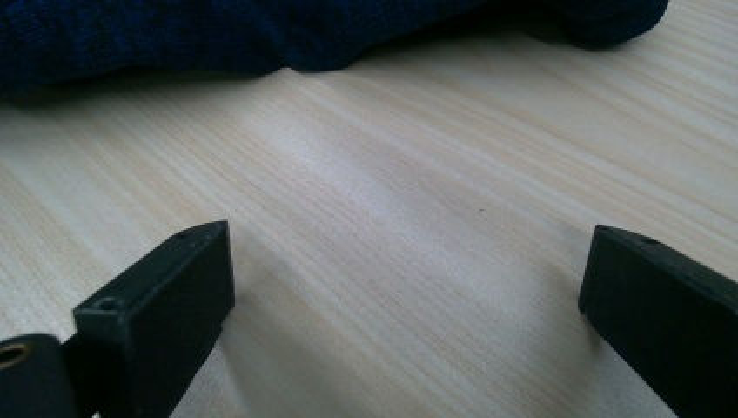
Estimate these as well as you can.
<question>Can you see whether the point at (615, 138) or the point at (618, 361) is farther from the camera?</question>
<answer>the point at (615, 138)</answer>
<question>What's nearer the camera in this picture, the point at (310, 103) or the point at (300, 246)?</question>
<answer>the point at (300, 246)</answer>
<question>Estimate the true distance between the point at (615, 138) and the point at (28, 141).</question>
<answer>196 millimeters</answer>
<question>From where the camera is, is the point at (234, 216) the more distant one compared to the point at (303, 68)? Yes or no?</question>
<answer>no</answer>
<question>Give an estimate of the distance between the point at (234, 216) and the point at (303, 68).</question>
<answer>62 millimeters</answer>
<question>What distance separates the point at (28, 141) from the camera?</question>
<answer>127 millimeters</answer>
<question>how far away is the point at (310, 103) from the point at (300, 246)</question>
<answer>53 millimeters</answer>
